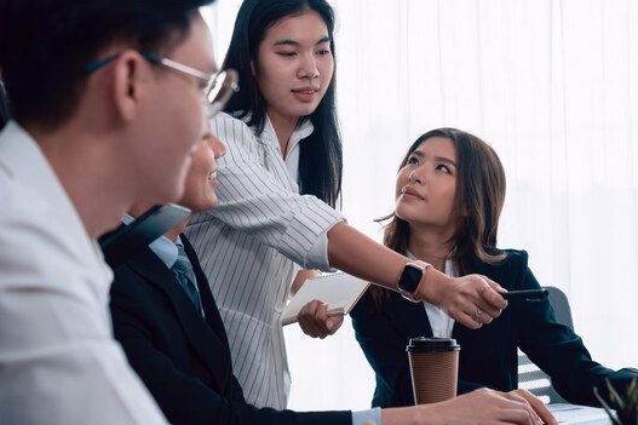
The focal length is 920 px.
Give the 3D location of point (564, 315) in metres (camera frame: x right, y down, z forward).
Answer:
(0.68, 0.29, 2.56)

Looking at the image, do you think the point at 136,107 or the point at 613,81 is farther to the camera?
the point at 613,81

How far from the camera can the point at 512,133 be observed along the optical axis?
3.97 m

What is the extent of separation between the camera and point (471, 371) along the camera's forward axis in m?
2.28

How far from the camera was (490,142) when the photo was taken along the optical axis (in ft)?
13.1

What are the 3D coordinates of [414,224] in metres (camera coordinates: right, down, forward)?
(0.27, 0.03, 2.56)

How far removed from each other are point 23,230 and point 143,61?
0.22 m

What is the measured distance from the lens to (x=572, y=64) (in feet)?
12.9

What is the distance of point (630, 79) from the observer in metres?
3.88

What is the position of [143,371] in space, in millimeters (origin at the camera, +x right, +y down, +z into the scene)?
(-250, 226, 1314)

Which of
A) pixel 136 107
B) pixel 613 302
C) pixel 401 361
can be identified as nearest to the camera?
pixel 136 107

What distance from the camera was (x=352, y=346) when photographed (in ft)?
13.4

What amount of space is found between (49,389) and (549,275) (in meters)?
3.46

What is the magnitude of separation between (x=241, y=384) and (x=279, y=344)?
0.44 ft

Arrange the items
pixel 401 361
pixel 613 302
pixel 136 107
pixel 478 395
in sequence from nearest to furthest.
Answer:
pixel 136 107 < pixel 478 395 < pixel 401 361 < pixel 613 302

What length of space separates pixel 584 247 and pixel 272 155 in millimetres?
2216

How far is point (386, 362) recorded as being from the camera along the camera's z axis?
2.31 meters

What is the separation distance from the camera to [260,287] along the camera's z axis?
1979 millimetres

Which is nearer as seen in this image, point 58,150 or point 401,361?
point 58,150

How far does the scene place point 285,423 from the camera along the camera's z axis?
4.54 feet

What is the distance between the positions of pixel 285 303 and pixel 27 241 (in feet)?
4.70

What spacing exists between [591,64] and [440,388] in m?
2.73

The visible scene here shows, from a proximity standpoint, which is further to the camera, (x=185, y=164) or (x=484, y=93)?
(x=484, y=93)
